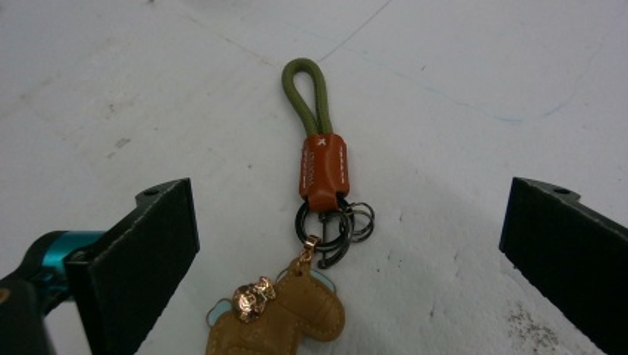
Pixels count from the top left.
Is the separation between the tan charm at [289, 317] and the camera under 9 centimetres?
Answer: No
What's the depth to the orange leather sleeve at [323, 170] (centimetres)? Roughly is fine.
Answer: 15 centimetres
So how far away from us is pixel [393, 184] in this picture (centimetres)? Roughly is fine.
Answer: 16 centimetres
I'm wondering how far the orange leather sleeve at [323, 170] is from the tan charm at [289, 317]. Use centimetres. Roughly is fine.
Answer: 7 centimetres
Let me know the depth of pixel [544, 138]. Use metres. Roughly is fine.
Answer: 0.16 metres
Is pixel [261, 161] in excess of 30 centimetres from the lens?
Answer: No
